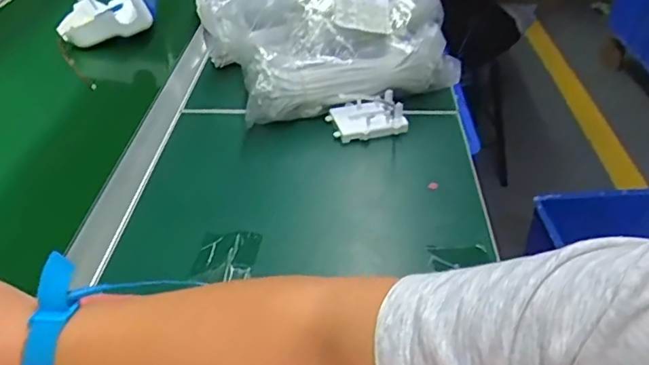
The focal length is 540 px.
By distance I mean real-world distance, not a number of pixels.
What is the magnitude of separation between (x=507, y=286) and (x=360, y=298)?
0.297 feet

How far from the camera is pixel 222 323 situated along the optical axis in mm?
332

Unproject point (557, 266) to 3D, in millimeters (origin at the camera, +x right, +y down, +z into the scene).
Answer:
(107, 38, 249)

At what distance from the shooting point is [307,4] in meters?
0.702

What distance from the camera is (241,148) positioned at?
0.681 m

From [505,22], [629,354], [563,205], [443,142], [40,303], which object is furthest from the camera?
[505,22]

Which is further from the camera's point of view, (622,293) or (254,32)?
(254,32)

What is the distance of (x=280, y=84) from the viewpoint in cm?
62.4

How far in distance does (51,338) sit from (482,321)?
0.269 m

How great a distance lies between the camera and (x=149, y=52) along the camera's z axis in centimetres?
91.1

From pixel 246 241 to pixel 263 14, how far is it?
1.165 ft

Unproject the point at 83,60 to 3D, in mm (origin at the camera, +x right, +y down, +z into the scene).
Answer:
(-386, -196, 870)

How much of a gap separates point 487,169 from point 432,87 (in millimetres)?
885

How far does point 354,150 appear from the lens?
628 mm

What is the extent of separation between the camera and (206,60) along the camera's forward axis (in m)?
0.793

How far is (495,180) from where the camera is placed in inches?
60.51

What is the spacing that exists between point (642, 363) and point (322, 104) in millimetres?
501

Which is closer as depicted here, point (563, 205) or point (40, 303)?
point (40, 303)

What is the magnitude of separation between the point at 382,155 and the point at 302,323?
12.85 inches

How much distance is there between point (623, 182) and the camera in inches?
85.01

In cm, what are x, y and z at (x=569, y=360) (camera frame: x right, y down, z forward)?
(9.7, 7.1, 21.5)

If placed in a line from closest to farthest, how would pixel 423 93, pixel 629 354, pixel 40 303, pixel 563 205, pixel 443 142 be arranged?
pixel 629 354 < pixel 40 303 < pixel 443 142 < pixel 423 93 < pixel 563 205

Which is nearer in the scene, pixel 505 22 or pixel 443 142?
pixel 443 142
